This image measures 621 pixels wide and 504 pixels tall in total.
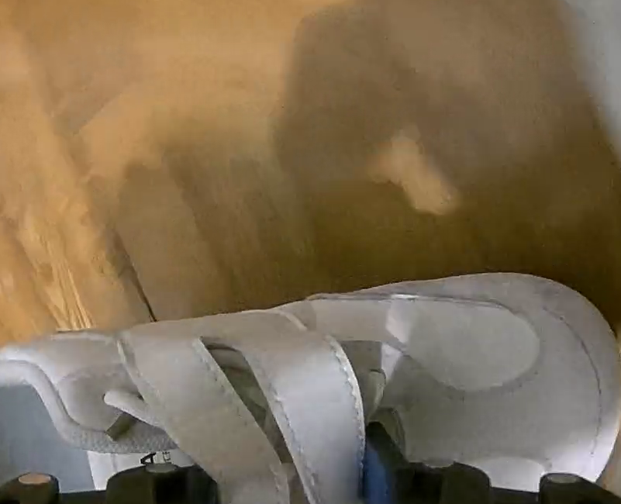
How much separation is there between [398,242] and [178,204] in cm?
12.9

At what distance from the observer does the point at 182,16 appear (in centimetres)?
26.9

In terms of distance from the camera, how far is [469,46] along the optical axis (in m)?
0.200

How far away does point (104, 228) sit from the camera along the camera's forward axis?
0.354m

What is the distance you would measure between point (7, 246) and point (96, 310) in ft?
0.417

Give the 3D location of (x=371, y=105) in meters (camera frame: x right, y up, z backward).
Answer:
(0.025, 0.060, -0.231)

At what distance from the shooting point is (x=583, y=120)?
7.29 inches

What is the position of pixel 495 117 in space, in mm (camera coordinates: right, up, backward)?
(69, 51, -204)

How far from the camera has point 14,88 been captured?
0.371 m

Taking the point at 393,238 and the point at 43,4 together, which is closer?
the point at 393,238

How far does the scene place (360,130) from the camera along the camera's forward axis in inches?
9.33

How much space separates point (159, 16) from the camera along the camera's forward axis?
27.7cm

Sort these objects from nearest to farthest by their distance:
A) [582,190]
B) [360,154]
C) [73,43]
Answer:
1. [582,190]
2. [360,154]
3. [73,43]

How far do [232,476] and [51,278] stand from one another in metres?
0.351

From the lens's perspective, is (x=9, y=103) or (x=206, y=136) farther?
(x=9, y=103)

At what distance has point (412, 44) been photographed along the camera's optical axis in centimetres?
21.3

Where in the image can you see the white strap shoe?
(261, 383)

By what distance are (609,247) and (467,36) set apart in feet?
0.306
